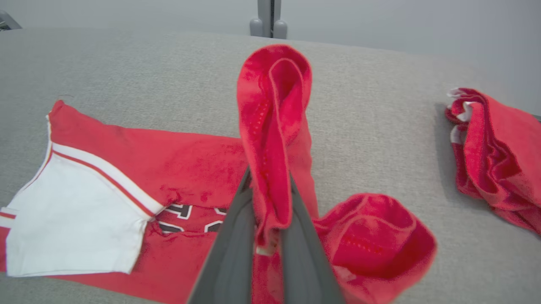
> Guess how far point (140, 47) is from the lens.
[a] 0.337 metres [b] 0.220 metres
a
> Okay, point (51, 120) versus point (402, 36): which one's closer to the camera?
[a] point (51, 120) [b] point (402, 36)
a
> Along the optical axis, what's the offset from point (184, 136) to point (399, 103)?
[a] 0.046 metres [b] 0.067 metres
a
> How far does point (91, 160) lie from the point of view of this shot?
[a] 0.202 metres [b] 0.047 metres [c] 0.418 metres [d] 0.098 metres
a
